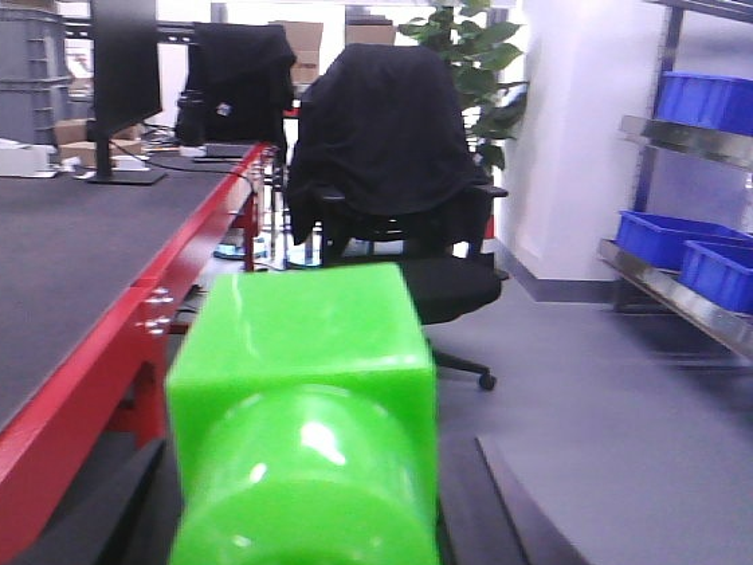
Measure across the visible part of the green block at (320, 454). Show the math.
Real size ≈ 3.6 cm
Edges: (176, 456), (436, 453)
Apparent size = √((436 − 176)² + (456 − 453)²) = 260 px
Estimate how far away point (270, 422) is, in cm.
8.4
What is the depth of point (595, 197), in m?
2.764
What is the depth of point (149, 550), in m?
0.090
